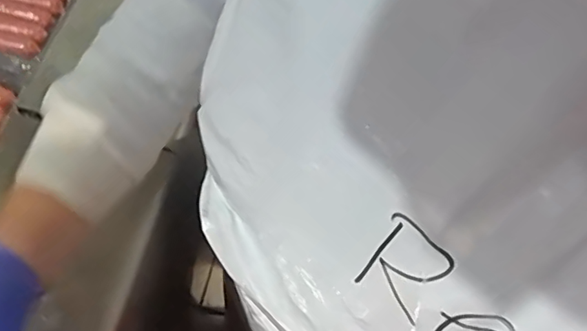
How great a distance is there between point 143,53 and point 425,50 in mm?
241

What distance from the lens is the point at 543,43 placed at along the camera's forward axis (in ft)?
0.480

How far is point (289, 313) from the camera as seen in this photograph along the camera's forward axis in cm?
24.7

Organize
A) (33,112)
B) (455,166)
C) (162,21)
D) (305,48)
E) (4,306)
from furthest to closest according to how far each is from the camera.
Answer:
(33,112), (162,21), (4,306), (305,48), (455,166)

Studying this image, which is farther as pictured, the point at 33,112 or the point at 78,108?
the point at 33,112

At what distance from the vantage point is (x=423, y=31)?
16.3 cm

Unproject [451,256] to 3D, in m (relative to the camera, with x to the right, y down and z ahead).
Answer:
(0.052, 0.031, 0.178)

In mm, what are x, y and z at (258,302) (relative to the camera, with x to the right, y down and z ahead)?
(-19, 73, 263)

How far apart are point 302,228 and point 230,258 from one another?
0.239ft

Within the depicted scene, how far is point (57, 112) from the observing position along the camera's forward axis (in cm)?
35.1

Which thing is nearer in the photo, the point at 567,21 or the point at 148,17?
the point at 567,21

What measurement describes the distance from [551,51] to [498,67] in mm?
12

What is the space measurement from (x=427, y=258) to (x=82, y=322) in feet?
1.039

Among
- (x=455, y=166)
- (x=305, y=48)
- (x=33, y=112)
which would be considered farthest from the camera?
(x=33, y=112)

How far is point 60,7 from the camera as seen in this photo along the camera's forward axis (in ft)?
1.974

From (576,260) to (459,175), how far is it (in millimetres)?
43

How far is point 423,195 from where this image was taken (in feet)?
0.583

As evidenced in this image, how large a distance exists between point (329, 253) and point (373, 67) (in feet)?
0.263

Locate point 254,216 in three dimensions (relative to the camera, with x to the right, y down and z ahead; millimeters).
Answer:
(-20, 26, 255)

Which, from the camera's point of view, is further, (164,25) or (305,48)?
(164,25)

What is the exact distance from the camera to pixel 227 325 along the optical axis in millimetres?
1200

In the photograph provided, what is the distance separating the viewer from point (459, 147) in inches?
6.48

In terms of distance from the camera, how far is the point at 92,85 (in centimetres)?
35.7
